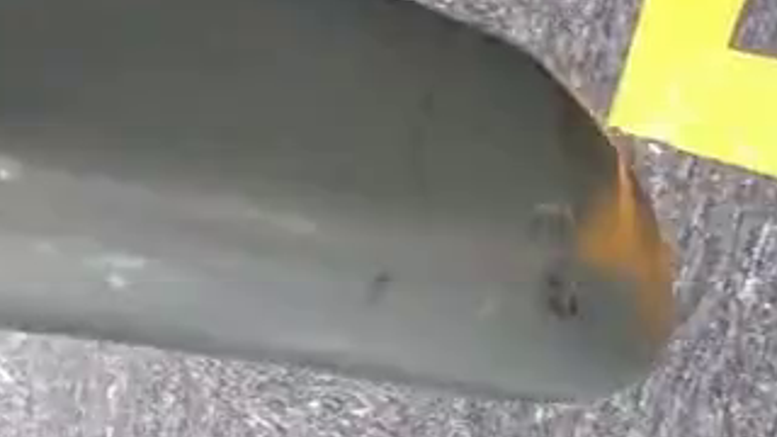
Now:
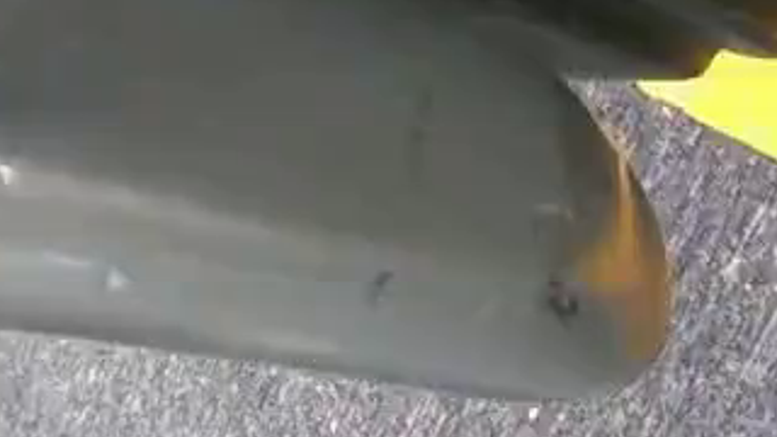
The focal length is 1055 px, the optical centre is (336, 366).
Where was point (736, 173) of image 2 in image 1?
[735, 196]
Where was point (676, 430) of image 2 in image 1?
out of view
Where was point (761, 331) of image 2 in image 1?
out of view
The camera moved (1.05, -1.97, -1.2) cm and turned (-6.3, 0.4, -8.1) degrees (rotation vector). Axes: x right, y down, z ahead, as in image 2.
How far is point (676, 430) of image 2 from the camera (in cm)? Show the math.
Same point in image 1: out of view, so can't triangulate
Estimated depth: about 63.8 cm
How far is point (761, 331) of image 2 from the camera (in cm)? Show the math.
Same point in image 1: out of view, so can't triangulate
Estimated depth: about 59.9 cm
